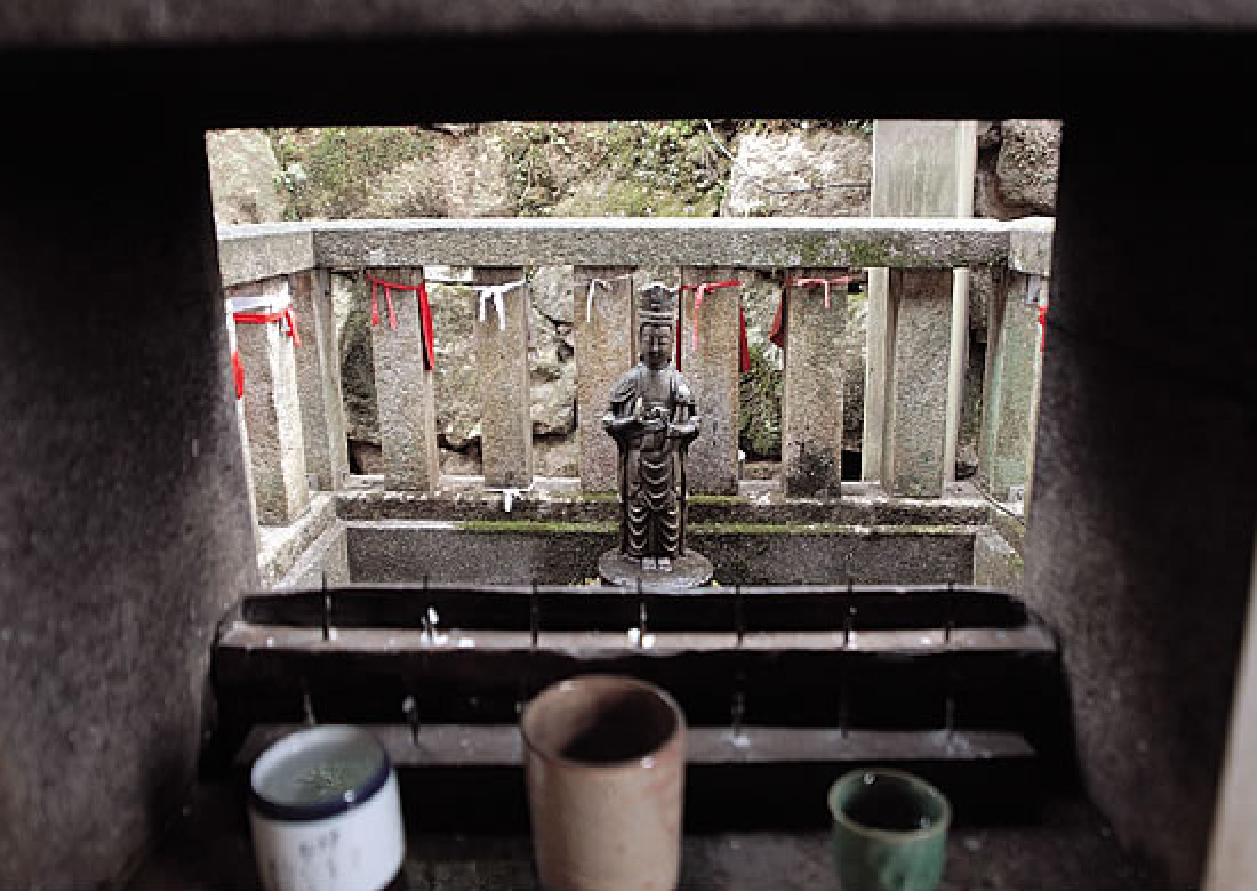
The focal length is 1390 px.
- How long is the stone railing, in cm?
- Around 145 cm long.
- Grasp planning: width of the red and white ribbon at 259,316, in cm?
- Approximately 14 cm.
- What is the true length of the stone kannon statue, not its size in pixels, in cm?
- I'd say 52 cm.
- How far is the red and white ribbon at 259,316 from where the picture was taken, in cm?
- About 234 cm.
